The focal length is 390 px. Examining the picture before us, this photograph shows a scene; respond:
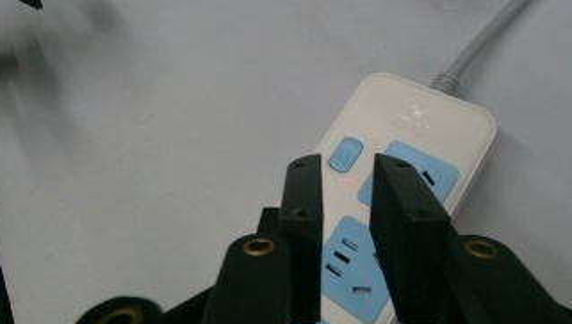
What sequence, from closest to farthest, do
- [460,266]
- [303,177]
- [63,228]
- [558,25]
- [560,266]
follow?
[460,266] < [303,177] < [560,266] < [558,25] < [63,228]

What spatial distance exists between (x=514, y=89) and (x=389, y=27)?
86 millimetres

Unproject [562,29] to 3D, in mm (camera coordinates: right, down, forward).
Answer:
(154, -74, 204)

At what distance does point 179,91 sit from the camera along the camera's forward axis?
0.281 metres

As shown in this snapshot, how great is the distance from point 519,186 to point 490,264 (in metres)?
0.141

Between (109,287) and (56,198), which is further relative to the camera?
(56,198)

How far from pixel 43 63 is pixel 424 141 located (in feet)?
1.113

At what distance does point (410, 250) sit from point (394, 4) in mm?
221

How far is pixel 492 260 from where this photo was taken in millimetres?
64

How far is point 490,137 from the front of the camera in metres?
0.165

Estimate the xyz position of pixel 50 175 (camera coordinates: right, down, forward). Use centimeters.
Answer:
(-16.8, 1.0, 28.7)

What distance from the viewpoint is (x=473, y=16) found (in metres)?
0.227

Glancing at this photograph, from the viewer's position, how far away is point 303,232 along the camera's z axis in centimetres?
7.4

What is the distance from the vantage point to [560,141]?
0.181 metres

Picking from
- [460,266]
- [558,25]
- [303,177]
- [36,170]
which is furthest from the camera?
[36,170]

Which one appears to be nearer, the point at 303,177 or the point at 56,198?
the point at 303,177

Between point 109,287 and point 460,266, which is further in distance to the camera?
point 109,287

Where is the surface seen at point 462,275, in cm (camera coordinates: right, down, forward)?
(2.9, 1.8, 6.1)

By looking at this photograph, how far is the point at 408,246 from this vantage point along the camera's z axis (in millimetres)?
72

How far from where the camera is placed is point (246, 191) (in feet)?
0.747

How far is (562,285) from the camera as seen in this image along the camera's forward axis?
6.19 inches

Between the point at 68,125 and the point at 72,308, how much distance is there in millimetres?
140

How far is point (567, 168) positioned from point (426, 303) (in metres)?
0.149
